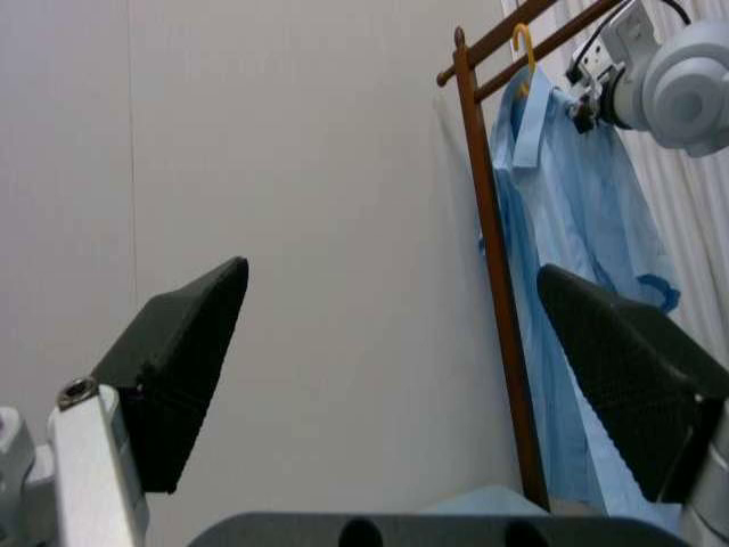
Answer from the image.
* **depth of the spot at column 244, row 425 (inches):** 23
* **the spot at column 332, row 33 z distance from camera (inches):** 31
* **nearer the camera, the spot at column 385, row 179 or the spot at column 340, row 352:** spot at column 340, row 352
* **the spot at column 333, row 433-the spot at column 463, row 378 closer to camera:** spot at column 333, row 433
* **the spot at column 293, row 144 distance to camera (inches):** 27
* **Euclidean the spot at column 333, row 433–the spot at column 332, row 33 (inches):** 24
